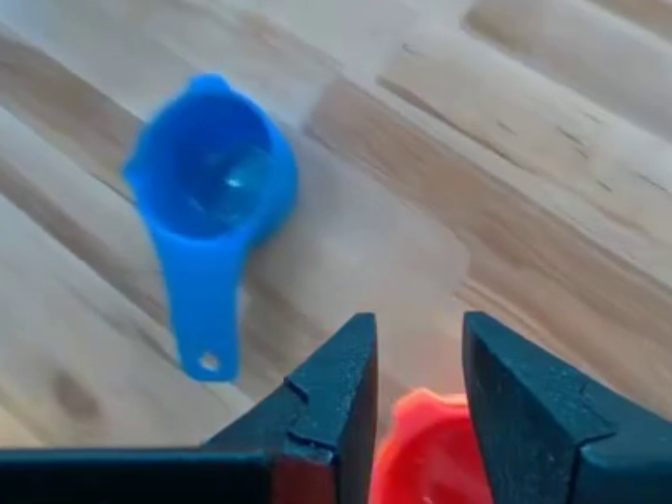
What's the range from the camera to pixel (416, 322) (cm)?
=> 27.1 cm
Compare the depth of pixel (592, 276) and pixel (42, 249); which is closer to the camera?
=> Pixel (592, 276)
From this vantage point, how far off is pixel (566, 5) (cm)?
=> 26.5 cm
From the camera, how far is pixel (461, 176) (cm)?
=> 27.2 cm
Estimate how far from the lens pixel (476, 286) is. Give it in cm.
=> 26.4 cm
Tell me the distance between the camera and pixel (320, 79). Give it in cm.
=> 29.8 cm
Please give distance of pixel (461, 176) from pixel (476, 286). Give it in cm.
=> 5.6 cm
how far away is pixel (320, 79) from pixel (566, 5)
Give it in cm.
=> 13.3 cm
